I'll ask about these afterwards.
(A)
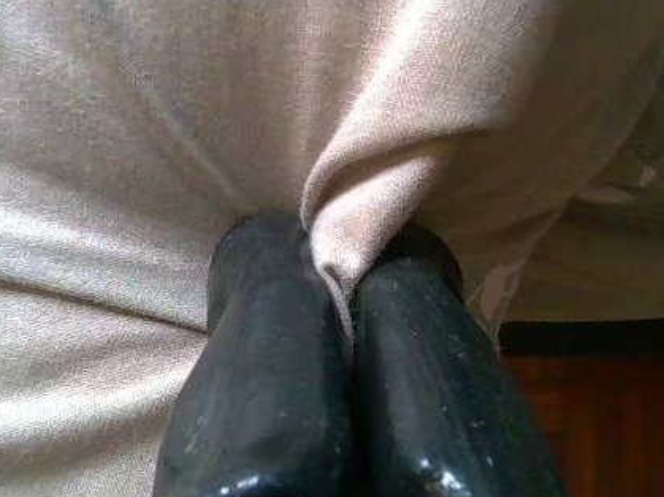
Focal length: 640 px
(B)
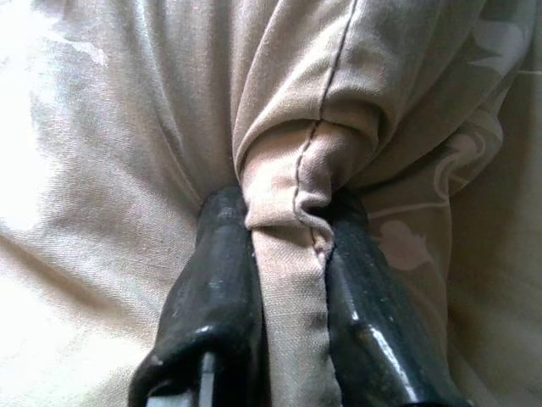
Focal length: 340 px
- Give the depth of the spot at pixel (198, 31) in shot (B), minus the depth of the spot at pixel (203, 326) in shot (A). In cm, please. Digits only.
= -2.1
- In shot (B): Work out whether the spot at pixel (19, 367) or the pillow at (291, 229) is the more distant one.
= spot at pixel (19, 367)
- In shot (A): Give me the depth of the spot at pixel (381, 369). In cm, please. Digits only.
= 6.4
